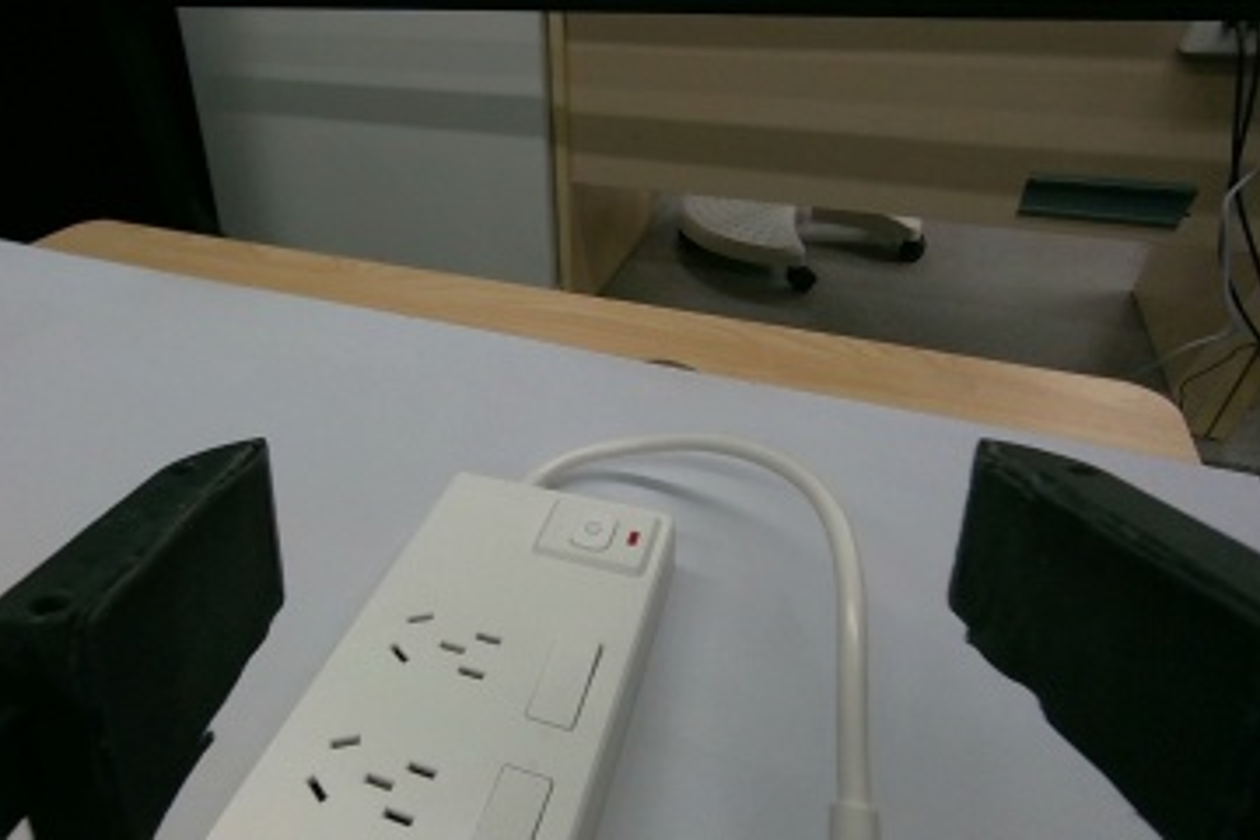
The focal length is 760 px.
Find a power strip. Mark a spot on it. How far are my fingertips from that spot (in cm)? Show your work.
Where the fingertips would meet: pixel (604, 464), depth ~ 11.2 cm
Power strip: pixel (449, 736), depth ~ 20.1 cm
Ahead = object depth - fingertip depth = 20.1 - 11.2 = 8.9 cm
Right of the fingertips ~ -3.4 cm
Down from the fingertips ~ 7.7 cm
Straight-line distance = sqrt(ahead**2 + right**2 + down**2) = sqrt(8.9**2 + (-3.4)**2 + 7.7**2) = 12.2 cm
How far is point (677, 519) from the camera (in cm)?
29.9
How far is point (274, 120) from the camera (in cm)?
163.1
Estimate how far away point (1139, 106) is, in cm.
106.7
